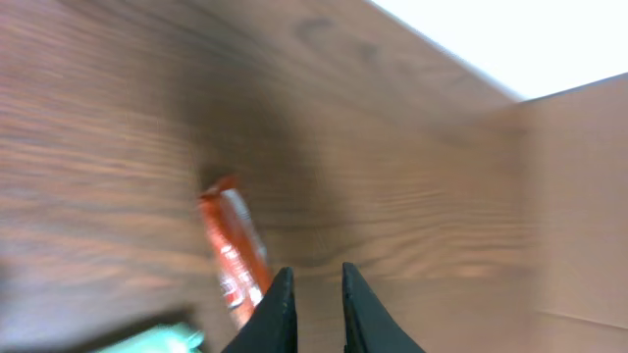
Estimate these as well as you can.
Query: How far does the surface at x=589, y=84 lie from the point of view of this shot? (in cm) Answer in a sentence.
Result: From the viewpoint of this photo, the surface at x=589, y=84 is 57 centimetres away.
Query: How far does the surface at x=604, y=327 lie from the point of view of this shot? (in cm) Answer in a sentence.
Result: From the viewpoint of this photo, the surface at x=604, y=327 is 51 centimetres away.
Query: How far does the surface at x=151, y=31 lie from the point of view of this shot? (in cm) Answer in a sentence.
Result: From the viewpoint of this photo, the surface at x=151, y=31 is 26 centimetres away.
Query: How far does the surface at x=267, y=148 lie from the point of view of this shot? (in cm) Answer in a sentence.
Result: From the viewpoint of this photo, the surface at x=267, y=148 is 30 centimetres away.
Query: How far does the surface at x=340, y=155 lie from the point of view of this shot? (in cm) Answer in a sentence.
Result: From the viewpoint of this photo, the surface at x=340, y=155 is 34 centimetres away.
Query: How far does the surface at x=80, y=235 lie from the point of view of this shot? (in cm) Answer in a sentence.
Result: From the viewpoint of this photo, the surface at x=80, y=235 is 22 centimetres away.
